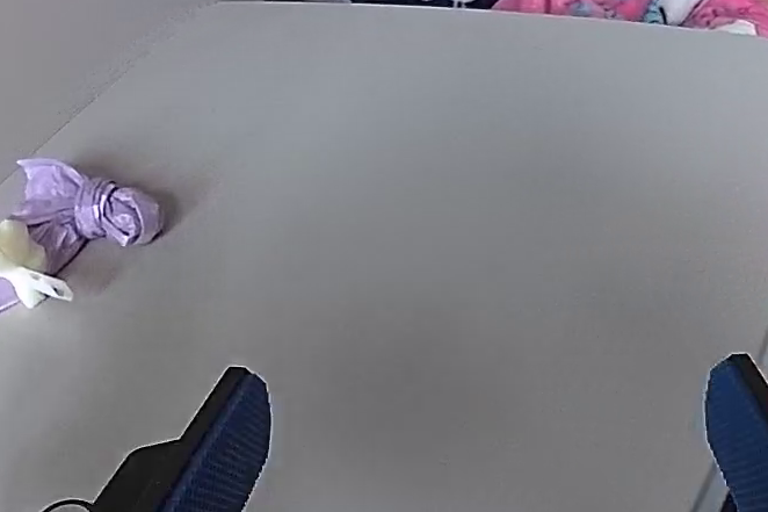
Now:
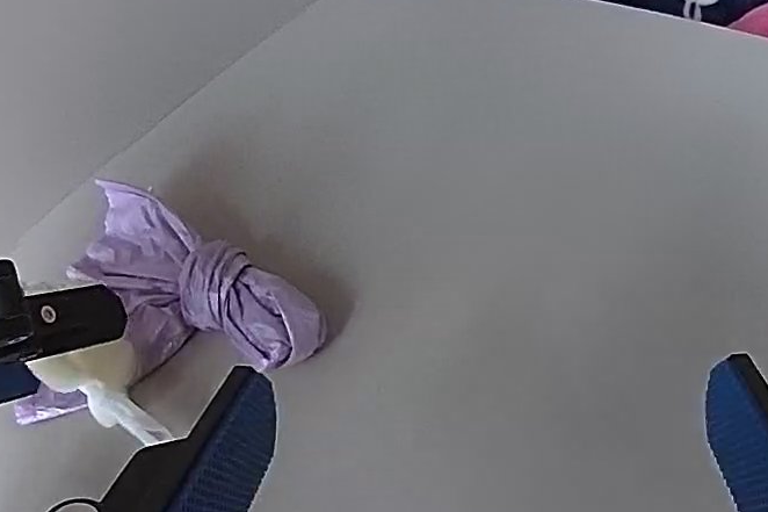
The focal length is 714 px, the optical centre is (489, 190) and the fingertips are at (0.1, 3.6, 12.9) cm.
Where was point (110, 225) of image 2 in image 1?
[29, 192]
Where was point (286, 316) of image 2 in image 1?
[138, 207]
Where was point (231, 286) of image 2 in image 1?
[106, 199]
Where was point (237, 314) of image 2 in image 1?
[109, 213]
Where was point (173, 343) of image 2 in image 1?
[73, 247]
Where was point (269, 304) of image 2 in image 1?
[129, 203]
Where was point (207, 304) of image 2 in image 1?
[90, 214]
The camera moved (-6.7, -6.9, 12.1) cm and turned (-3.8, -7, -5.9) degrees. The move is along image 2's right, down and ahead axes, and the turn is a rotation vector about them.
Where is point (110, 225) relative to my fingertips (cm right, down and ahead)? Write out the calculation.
Match in image 1: (29, 192)
Lens distortion: too large to triangulate
Depth by eye ≈ 28.1 cm
Right of the camera ≈ -16.6 cm
Down from the camera ≈ 1.5 cm
Offset = (right, down, depth) - fingertips = (-16.6, 1.5, 28.1) - (0.1, 3.6, 12.9) = (-16.7, -2.1, 15.2) cm
Would the fingertips close on that exact spot? no
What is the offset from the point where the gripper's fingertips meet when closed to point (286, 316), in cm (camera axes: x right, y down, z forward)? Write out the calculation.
Match in image 1: (138, 207)
Lens distortion: large, but it mostly cancels out here
With the camera's turn undone = (138, 207) rotated by (3.8, 7, 5.9) degrees = (242, 130)
Shift in y = 130 - 316 = -186 px
Pixels from centre = 130 - 190 = -60 px
Depth = (focal length * move down - pixels from centre * move ahead) / shift = (714 * (-6.9) - (-60) * 12.1) / (-186) = (-4926.6 - (-726)) / (-186) = -4200.6 / (-186) = 22.6 cm
Right of the camera ≈ -6.7 cm
Down from the camera ≈ 4.1 cm
Offset = (right, down, depth) - fingertips = (-6.7, 4.1, 22.6) - (0.1, 3.6, 12.9) = (-6.8, 0.5, 9.7) cm
Would the fingertips close on that exact spot? no
